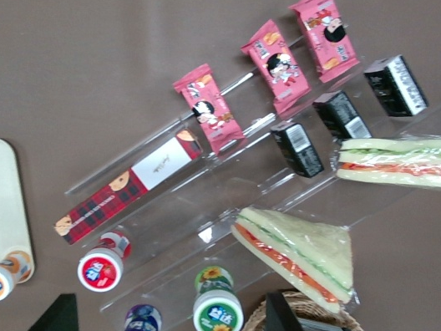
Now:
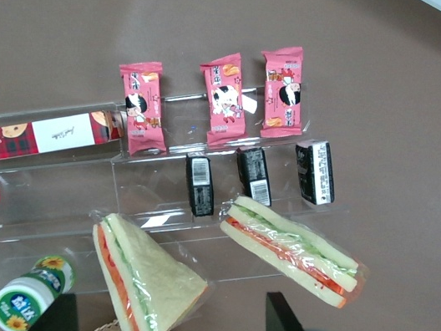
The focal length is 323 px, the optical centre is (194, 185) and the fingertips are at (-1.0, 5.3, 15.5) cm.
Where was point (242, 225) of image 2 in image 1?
[361, 164]
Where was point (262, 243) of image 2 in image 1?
[391, 171]
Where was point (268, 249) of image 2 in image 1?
[400, 173]
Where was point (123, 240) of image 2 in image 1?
[269, 225]
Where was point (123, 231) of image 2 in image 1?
[264, 218]
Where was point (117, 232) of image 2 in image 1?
[259, 221]
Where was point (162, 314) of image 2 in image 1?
[341, 268]
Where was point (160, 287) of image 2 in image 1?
[323, 248]
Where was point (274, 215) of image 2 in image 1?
[388, 142]
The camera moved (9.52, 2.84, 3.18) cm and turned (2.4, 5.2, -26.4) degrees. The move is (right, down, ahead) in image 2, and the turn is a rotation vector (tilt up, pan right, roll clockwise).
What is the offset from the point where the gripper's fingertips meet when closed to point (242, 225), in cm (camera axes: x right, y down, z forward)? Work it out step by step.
Match in image 1: (361, 164)
Lens distortion: small
Corrected for the turn = (361, 164) rotated by (-2.4, -5.2, 26.4) degrees = (316, 245)
Shift in x = 316 − 242 = 74 px
Pixels from centre = 316 − 194 = 122 px
Depth = (focal length × move right − pixels from centre × move ahead) ÷ shift = (323 × 9.52 − 122 × 3.18) ÷ 74 = (3074.96 − 387.96) ÷ 74 = 2687 ÷ 74 = 36.3 cm
Right of the camera = (x − centre x) × depth ÷ focal length = (242 − 194) × 36.3 ÷ 323 = 5.4 cm
Down from the camera = (y − centre y) × depth ÷ focal length = (225 − 185) × 36.3 ÷ 323 = 4.5 cm
From the fingertips = (right, down, depth) − fingertips = (5.4, 4.5, 36.3) − (-1.0, 5.3, 15.5) = (6.4, -0.8, 20.8) cm
Between the fingers? no
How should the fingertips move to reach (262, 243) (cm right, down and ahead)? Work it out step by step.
Match in image 1: (391, 171)
Lens distortion: small
Corrected for the turn = (391, 171) rotated by (-2.4, -5.2, 26.4) degrees = (338, 263)
Shift in x = 338 − 262 = 76 px
Pixels from centre = 338 − 194 = 144 px
Depth = (focal length × move right − pixels from centre × move ahead) ÷ shift = (323 × 9.52 − 144 × 3.18) ÷ 76 = (3074.96 − 457.92) ÷ 76 = 2617.04 ÷ 76 = 34.4 cm
Right of the camera = (x − centre x) × depth ÷ focal length = (262 − 194) × 34.4 ÷ 323 = 7.2 cm
Down from the camera = (y − centre y) × depth ÷ focal length = (243 − 185) × 34.4 ÷ 323 = 6.2 cm
From the fingertips = (right, down, depth) − fingertips = (7.2, 6.2, 34.4) − (-1.0, 5.3, 15.5) = (8.2, 0.9, 18.9) cm
Between the fingers? no
